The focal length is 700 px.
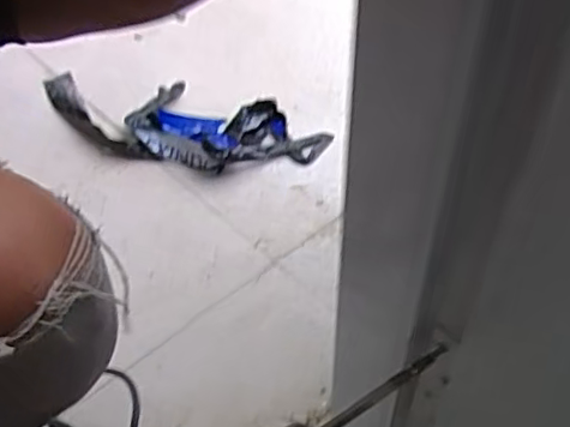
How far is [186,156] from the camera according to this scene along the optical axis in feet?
2.760

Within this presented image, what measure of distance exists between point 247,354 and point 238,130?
0.308m

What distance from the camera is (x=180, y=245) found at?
0.765 meters

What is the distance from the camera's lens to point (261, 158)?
83.7cm

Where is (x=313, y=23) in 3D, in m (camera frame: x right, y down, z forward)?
(0.039, -0.246, 0.972)

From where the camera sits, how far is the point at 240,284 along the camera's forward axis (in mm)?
727

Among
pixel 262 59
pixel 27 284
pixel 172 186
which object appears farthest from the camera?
pixel 262 59

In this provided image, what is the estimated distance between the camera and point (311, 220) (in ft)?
2.559

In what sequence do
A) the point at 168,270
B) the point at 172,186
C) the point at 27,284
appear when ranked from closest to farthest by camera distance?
the point at 27,284 < the point at 168,270 < the point at 172,186

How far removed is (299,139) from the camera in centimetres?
85.7

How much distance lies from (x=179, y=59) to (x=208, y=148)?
0.226m

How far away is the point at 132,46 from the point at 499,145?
77.5cm

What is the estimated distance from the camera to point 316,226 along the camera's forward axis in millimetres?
771

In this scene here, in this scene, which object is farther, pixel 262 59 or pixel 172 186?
pixel 262 59

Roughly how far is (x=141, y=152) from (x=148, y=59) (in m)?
0.213

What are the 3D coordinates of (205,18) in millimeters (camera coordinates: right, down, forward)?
(-107, -260, 1012)

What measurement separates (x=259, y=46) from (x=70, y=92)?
0.257m

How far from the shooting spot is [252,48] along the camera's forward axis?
990mm

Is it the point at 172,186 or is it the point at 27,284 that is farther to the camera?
the point at 172,186

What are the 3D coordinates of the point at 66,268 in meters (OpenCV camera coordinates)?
(-0.098, 0.025, 0.315)

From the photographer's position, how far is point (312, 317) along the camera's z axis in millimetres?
695

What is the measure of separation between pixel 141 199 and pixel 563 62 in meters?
0.594

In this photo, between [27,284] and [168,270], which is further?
[168,270]
